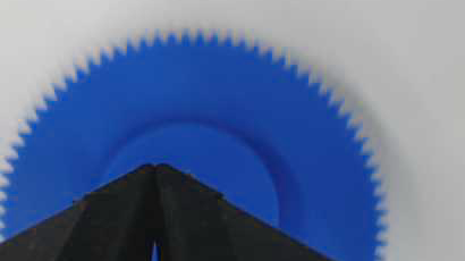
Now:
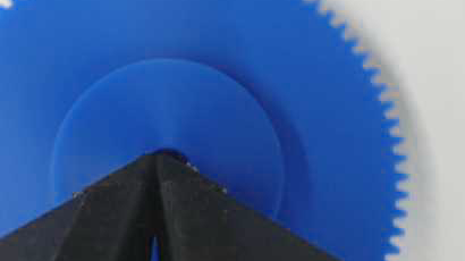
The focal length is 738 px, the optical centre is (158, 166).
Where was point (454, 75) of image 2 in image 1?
out of view
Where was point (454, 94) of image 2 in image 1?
out of view
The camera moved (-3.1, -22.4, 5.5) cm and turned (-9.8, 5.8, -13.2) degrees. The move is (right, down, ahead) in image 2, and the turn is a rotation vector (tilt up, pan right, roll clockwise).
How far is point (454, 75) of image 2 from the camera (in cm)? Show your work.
Same point in image 1: out of view, so can't triangulate
Depth by eye ≈ 16.1 cm
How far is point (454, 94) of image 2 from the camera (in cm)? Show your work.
Same point in image 1: out of view, so can't triangulate
Depth by eye ≈ 16.1 cm
